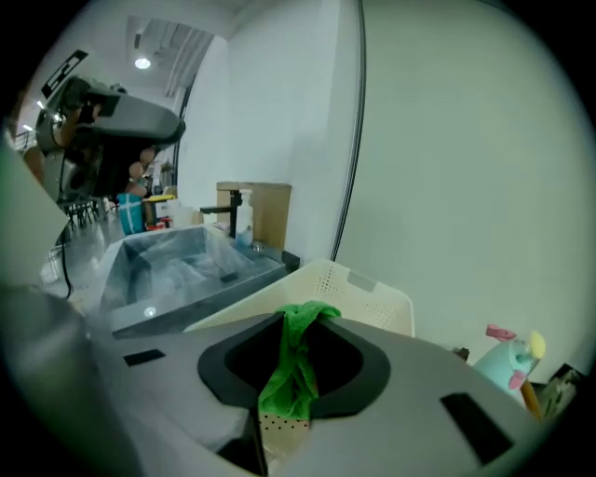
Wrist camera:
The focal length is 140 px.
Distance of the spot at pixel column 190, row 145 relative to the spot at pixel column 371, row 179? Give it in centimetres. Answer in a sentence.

The straight-line distance between the spot at pixel column 371, row 179 and the spot at pixel column 190, row 145 is 178.8cm.

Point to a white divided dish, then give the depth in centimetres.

I can't find the white divided dish in this picture.

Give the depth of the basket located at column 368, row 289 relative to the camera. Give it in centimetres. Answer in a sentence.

The z-distance from the camera to the basket located at column 368, row 289 is 31.8cm.

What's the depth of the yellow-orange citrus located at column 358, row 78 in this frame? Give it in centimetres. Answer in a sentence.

The camera can't see the yellow-orange citrus from here.

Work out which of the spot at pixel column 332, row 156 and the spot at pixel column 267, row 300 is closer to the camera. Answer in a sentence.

Between the spot at pixel column 332, row 156 and the spot at pixel column 267, row 300, the one closer to the camera is the spot at pixel column 267, row 300.

